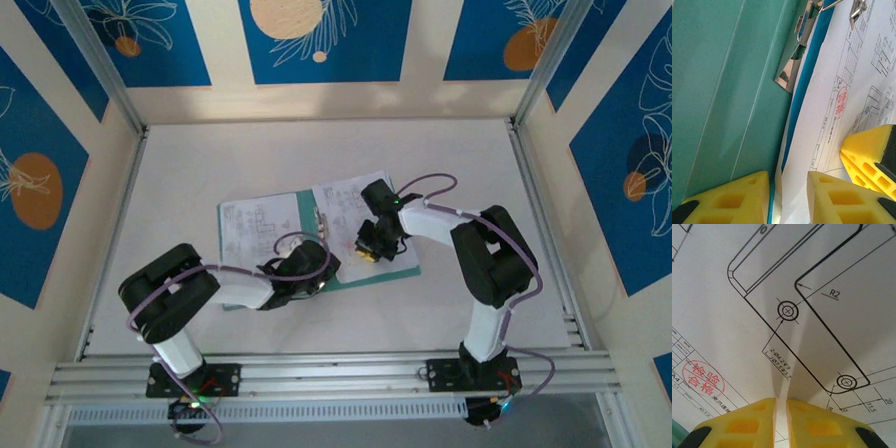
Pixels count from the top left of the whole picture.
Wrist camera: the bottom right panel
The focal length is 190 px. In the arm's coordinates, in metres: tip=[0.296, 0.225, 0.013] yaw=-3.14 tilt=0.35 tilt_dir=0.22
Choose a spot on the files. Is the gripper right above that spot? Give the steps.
Files: pixel (723, 296)
Spot straight below the gripper: (782, 406)
Error right in the picture: about -0.022 m
Error up in the picture: about 0.055 m
Picture right, in the arm's axes = (cos(yaw), sin(yaw)) = (cos(-3.14), sin(-3.14)) = (-1.000, -0.002)
Picture up, in the arm's axes = (-sin(yaw), cos(yaw)) = (0.002, -1.000)
Move = error right * picture right + error up * picture up = -0.022 * (-1.000, -0.002) + 0.055 * (0.002, -1.000) = (0.022, -0.055) m
Goal = tip + move = (0.296, 0.225) + (0.022, -0.055) = (0.318, 0.170) m
Distance to move = sqrt(0.022^2 + (-0.055)^2) = 0.059 m
Lined up (within 0.02 m)? 0.059 >= 0.02, so no
